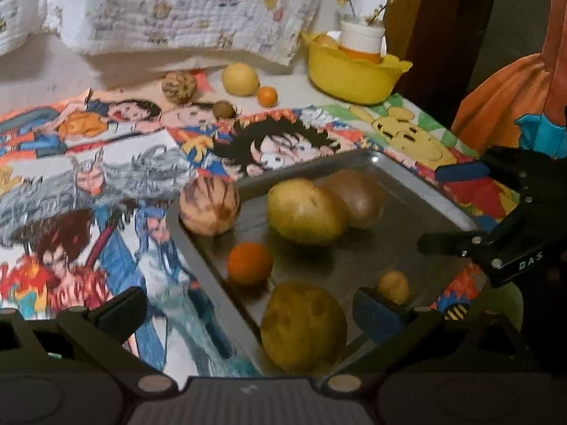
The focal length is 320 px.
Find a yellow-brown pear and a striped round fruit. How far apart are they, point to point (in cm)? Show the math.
Yellow-brown pear: at (306, 210), depth ≈ 25.0 cm
Striped round fruit: at (208, 199), depth ≈ 24.9 cm
Difference in the image plane ≈ 7.6 cm
Depth difference = 25.0 - 24.9 = 0.1 cm
Straight-line distance = √(difference in the image plane² + depth difference²) = √(7.6² + 0.1²) = 7.6 cm
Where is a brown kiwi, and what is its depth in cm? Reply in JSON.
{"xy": [356, 193], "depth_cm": 27.8}
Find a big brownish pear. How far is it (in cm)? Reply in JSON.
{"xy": [303, 328], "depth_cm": 16.3}
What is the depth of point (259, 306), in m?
0.23
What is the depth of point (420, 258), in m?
0.29
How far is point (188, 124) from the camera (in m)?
0.42
